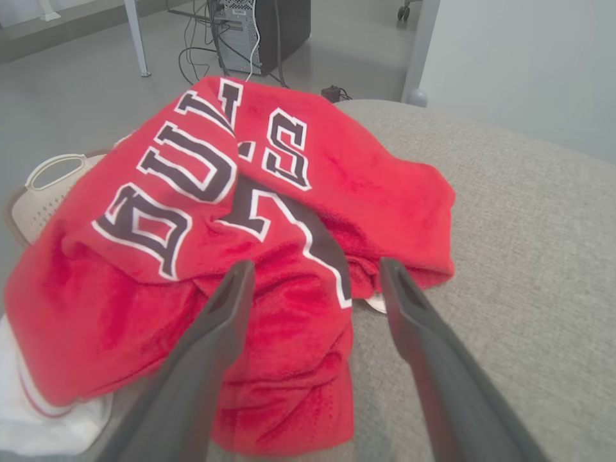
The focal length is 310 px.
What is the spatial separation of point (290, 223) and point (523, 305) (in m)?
0.12

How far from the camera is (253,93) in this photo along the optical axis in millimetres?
176

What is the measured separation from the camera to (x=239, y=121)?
164 mm

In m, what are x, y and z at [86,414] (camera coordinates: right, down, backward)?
(-0.091, 0.076, -0.127)

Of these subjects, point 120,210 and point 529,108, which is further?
point 529,108

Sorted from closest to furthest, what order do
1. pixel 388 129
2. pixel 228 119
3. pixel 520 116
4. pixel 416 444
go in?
pixel 416 444 < pixel 228 119 < pixel 388 129 < pixel 520 116

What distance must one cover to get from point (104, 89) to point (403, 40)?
4.506ft

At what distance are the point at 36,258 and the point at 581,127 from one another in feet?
2.18

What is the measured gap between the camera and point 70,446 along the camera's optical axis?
124 millimetres

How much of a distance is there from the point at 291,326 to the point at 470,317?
9.0cm

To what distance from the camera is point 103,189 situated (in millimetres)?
142

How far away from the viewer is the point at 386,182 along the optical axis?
15.9 cm

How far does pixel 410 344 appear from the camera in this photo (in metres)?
0.08

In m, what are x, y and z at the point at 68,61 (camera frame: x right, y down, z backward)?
(-1.069, -0.756, -1.435)

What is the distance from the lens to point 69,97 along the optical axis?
121.4 cm

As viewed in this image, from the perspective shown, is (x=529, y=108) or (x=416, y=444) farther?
(x=529, y=108)

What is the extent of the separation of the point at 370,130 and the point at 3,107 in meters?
1.54

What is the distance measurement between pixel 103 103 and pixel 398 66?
1.18 meters

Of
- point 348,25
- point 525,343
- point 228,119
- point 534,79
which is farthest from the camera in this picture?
point 348,25

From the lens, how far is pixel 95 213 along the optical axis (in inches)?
5.21

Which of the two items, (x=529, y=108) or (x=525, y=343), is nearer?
(x=525, y=343)

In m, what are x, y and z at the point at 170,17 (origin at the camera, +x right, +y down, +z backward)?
(-0.770, -1.196, -1.811)

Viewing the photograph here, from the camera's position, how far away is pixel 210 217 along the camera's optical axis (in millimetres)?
128
